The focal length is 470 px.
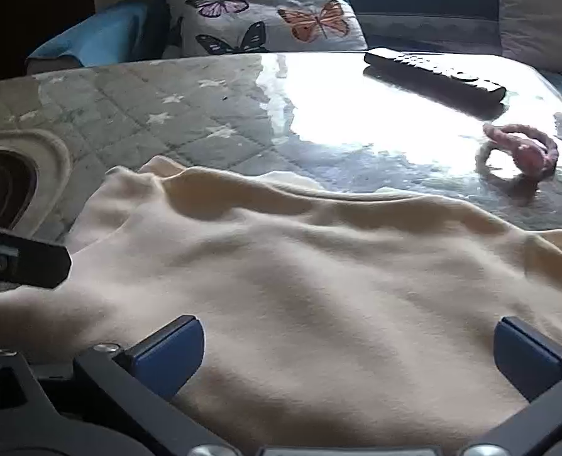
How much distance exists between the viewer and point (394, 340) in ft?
0.562

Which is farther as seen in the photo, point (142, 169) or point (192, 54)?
point (192, 54)

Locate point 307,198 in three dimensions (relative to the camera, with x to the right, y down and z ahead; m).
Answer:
(0.014, -0.016, 0.248)

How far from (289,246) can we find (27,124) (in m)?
0.375

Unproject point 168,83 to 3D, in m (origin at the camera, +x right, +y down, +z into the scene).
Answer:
(-0.127, -0.157, 0.489)

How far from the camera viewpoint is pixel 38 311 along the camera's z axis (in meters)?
0.185

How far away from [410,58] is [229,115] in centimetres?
21.2

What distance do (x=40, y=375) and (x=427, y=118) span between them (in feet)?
1.205

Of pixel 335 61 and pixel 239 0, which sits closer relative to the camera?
pixel 335 61

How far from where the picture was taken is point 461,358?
16.2cm

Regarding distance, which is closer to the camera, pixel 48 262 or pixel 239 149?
pixel 48 262

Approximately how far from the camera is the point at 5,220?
1.005 ft

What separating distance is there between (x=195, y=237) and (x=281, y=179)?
9.5 centimetres

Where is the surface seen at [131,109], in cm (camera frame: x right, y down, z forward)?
(-15.1, -11.5, 43.9)

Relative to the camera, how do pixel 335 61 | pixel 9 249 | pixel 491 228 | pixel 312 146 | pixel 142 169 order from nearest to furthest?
pixel 9 249 → pixel 491 228 → pixel 142 169 → pixel 312 146 → pixel 335 61

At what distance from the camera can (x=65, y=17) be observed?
2028mm

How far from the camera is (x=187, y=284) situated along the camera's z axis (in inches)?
8.21

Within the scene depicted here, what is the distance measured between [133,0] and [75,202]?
66.60 inches

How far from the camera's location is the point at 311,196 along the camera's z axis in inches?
9.83

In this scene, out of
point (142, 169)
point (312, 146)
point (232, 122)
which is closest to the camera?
point (142, 169)

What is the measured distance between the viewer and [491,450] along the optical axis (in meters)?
0.055

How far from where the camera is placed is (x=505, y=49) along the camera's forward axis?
1.538 meters

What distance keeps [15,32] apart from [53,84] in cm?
217.6
